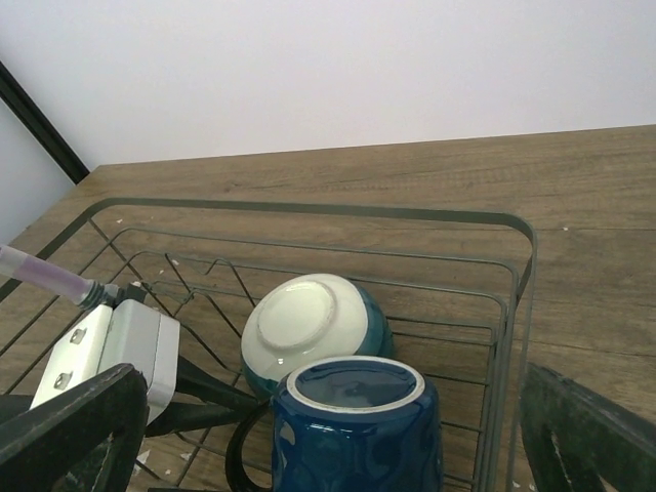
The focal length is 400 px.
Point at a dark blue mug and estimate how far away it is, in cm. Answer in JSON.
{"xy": [356, 417], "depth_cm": 17.4}
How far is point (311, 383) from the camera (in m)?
0.206
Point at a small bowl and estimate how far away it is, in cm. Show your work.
Location: (318, 317)
Opposite edges: (241, 350), (377, 306)
Span in pixels = √((377 - 241)² + (350 - 306)²) = 143 px
Physical span ≈ 9.8 cm
Distance = focal length × physical span / span in pixels = 400 × 9.8 / 143 = 27.4 cm
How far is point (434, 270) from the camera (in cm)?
37.1
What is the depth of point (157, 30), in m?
0.537
